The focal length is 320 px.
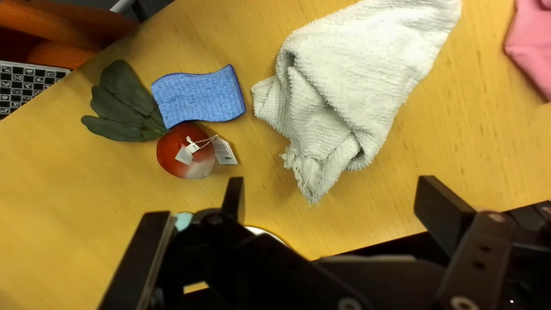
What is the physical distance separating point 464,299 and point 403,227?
46.2 cm

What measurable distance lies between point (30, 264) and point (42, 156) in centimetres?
32.5

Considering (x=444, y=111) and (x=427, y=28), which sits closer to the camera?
(x=427, y=28)

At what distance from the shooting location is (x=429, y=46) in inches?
13.16

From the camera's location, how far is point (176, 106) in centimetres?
41.8

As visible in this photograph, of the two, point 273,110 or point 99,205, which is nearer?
point 273,110

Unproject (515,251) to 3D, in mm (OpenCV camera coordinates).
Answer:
(85, 34, 112)

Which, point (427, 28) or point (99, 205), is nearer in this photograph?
point (427, 28)

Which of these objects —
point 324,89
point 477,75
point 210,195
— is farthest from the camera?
point 210,195

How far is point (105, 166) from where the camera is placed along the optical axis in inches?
20.26

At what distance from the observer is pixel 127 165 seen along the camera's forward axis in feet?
1.669

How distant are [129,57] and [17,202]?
0.401 m

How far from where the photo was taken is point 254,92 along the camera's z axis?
40.9 centimetres

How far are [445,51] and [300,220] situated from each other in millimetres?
314

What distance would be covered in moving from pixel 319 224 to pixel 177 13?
36.6cm

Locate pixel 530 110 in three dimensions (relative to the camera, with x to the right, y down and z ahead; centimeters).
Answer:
(30.8, -5.6, 38.1)

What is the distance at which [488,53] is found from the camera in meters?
0.356

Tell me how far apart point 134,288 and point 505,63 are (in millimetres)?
429

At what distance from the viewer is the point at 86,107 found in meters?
0.461

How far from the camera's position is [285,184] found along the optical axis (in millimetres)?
485

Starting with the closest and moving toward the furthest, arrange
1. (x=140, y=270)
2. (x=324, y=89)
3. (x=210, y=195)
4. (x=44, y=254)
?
(x=140, y=270), (x=324, y=89), (x=210, y=195), (x=44, y=254)

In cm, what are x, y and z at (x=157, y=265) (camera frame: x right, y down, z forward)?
(-3.3, 3.1, 9.0)

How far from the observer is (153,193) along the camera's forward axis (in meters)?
0.532
